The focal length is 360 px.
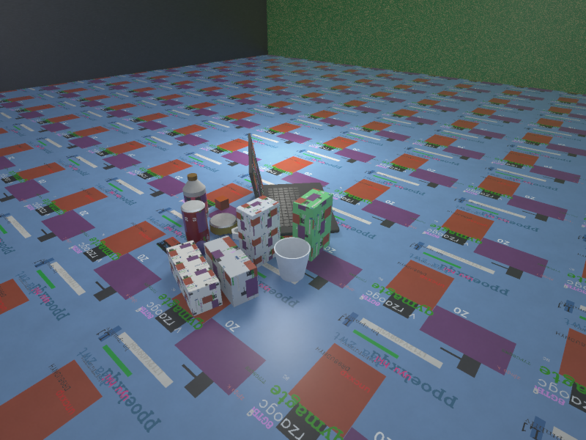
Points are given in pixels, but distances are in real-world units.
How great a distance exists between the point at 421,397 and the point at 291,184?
2.866 feet

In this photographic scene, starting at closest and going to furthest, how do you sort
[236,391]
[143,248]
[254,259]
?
[236,391] → [254,259] → [143,248]

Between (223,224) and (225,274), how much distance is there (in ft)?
0.949

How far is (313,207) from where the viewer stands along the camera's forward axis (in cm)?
89.0

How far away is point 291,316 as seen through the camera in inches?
31.64

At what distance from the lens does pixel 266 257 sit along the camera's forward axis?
3.142 feet

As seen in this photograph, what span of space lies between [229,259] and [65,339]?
0.374 metres

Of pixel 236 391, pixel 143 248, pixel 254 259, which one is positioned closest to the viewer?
pixel 236 391

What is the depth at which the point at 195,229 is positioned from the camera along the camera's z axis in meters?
0.990

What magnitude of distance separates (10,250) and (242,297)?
71.1cm

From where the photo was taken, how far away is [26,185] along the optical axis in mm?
1353

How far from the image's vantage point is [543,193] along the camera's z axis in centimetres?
132.6

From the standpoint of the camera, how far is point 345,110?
2.302 m

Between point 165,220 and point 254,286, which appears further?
point 165,220

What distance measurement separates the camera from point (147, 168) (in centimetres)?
149.9

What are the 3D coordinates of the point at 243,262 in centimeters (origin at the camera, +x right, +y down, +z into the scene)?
(-11.4, 9.9, 82.4)

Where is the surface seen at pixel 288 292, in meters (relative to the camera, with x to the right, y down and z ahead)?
(-0.012, 0.178, 0.868)

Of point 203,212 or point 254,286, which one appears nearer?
point 254,286

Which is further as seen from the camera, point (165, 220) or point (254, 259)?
point (165, 220)

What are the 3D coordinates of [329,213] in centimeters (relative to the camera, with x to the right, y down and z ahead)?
(9.9, -1.9, 97.1)

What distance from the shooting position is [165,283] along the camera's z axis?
0.894 meters

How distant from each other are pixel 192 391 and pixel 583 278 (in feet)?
3.235

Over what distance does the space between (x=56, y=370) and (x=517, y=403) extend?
0.855 m
